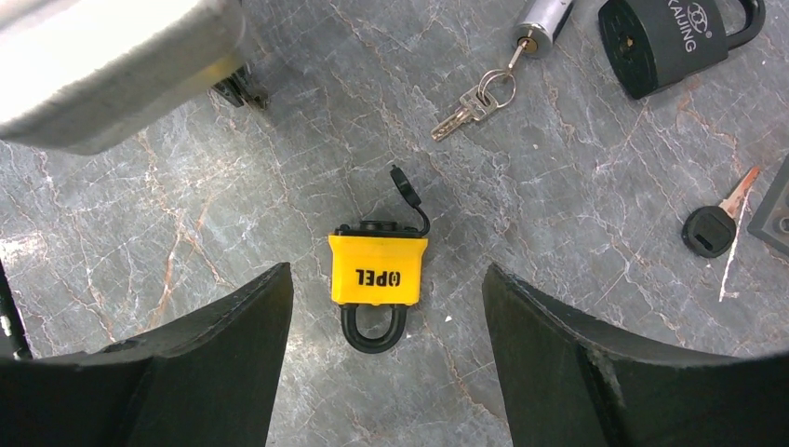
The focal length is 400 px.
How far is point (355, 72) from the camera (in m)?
0.23
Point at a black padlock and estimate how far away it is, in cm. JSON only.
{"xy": [666, 41], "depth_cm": 20.7}
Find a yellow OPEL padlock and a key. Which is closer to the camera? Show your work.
Yellow OPEL padlock: at (376, 265), depth ≈ 19.6 cm
Key: at (477, 101), depth ≈ 22.6 cm
Comparison: 19.6 < 22.6
Answer: yellow OPEL padlock
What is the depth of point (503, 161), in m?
0.23
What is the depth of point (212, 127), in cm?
22.4
